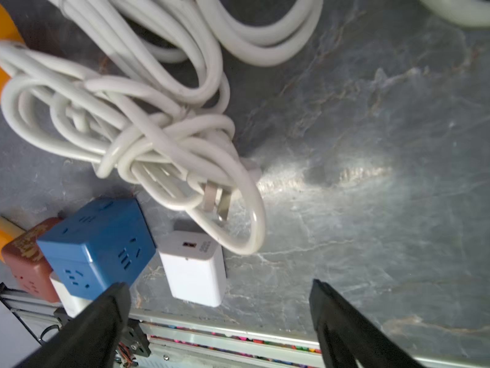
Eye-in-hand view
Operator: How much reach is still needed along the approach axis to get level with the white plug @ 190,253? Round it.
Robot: Looks like 6cm.
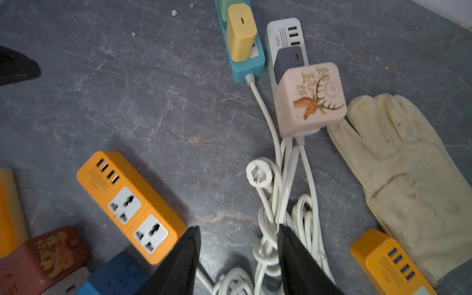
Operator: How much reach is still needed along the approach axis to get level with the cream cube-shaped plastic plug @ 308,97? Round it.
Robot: Looks like 10cm.
